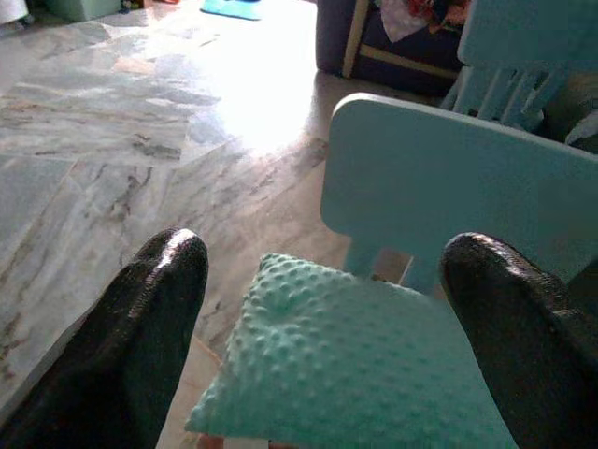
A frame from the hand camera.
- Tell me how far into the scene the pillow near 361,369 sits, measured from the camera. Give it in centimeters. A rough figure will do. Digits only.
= 41
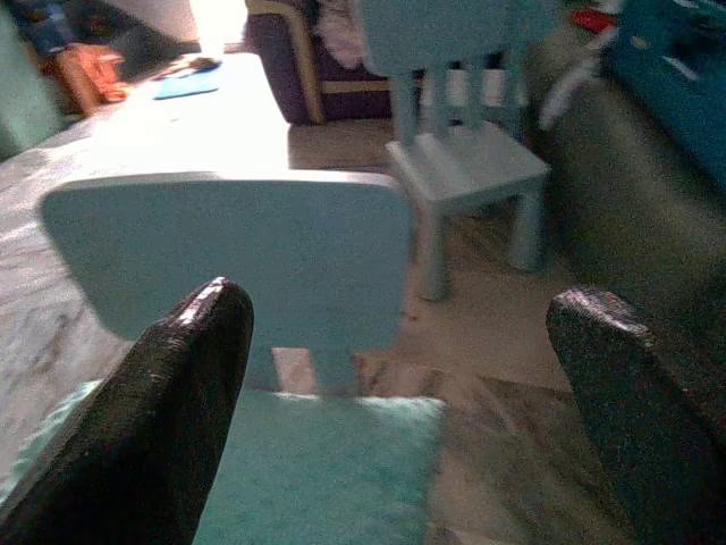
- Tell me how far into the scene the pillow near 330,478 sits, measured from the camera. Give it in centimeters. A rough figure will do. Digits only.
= 41
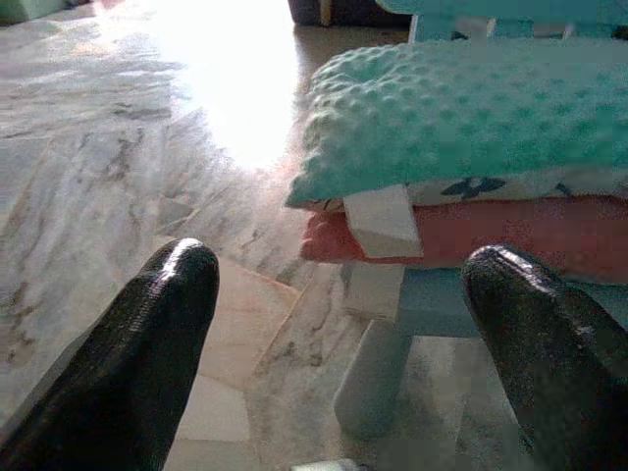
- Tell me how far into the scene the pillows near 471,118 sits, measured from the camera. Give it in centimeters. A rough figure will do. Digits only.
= 31
